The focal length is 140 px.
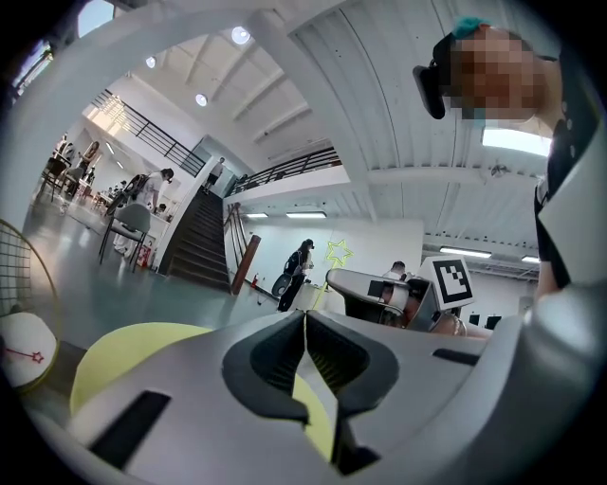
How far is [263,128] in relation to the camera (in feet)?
16.956

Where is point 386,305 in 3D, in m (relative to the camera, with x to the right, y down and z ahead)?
(0.097, 0.074, 0.145)

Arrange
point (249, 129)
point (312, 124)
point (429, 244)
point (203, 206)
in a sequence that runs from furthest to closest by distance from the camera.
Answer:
point (249, 129)
point (312, 124)
point (203, 206)
point (429, 244)

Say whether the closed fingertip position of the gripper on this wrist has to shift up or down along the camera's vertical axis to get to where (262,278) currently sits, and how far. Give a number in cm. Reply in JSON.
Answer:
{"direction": "down", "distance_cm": 96.9}

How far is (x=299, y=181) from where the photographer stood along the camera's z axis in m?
2.687

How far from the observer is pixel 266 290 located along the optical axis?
361.2cm

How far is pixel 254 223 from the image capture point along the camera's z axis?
5.291 metres

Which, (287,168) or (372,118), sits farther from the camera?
(287,168)

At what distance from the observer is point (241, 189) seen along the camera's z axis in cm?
527.1

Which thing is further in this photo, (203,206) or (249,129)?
(249,129)

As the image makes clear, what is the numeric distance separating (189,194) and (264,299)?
2530 millimetres

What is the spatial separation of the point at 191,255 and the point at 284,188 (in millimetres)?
2302

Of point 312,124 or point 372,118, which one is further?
point 312,124

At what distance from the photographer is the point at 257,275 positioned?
4046mm

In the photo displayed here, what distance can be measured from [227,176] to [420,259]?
8.523 metres

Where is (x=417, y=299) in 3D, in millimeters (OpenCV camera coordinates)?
(134, 68, 135)

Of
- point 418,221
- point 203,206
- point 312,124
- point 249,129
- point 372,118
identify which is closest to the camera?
point 372,118

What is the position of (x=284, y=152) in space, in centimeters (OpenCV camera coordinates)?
(-90.6, -418.6, 603.8)

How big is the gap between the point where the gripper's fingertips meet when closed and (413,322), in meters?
0.124

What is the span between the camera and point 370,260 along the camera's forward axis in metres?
2.552

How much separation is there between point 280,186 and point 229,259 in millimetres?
2118

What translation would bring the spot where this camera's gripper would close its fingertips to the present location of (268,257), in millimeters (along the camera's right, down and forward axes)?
(-1016, 389, 3983)

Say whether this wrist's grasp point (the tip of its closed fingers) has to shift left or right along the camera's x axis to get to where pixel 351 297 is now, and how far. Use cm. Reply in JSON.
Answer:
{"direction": "right", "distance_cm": 5.3}

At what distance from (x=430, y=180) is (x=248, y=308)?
11.006ft

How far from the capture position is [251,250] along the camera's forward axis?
2694 mm

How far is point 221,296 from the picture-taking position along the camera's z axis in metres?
2.119

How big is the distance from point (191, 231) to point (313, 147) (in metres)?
5.271
